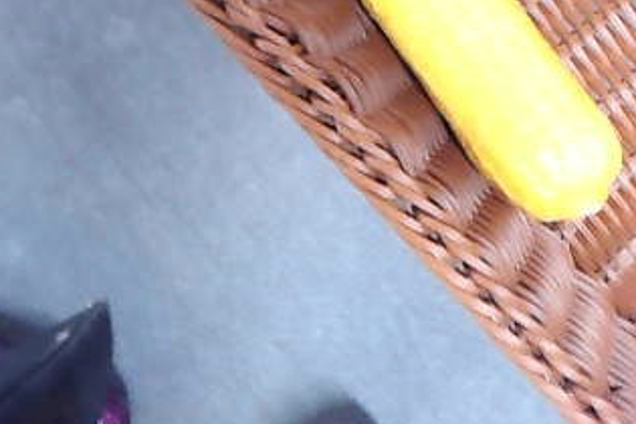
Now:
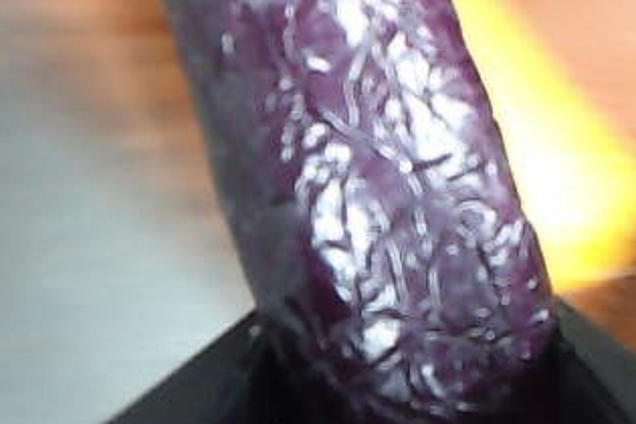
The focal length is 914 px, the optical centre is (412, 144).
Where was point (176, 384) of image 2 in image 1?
on the gripper
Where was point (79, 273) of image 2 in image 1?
[208, 279]
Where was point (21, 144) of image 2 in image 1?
[154, 177]
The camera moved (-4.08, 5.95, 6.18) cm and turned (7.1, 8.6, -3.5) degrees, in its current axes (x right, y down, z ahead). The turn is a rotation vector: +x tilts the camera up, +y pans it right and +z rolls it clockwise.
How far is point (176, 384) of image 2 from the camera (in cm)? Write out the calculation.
Match in image 1: it moves with the camera, so can't triangulate
Estimated depth: about 10.2 cm
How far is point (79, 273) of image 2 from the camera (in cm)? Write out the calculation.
Match in image 1: (208, 279)
Lens distortion: small
Without the rotation = (208, 279) rotated by (-7.1, -8.6, 3.5) degrees = (38, 389)
Shift in y = 389 - 273 = 116 px
Pixels from centre = 389 - 144 = 245 px
Depth = (focal length * move down - pixels from centre * move ahead) / shift = (914 * 5.95 - 245 * 6.18) / 116 = (5438.3 - 1514.1) / 116 = 3924.2 / 116 = 33.8 cm
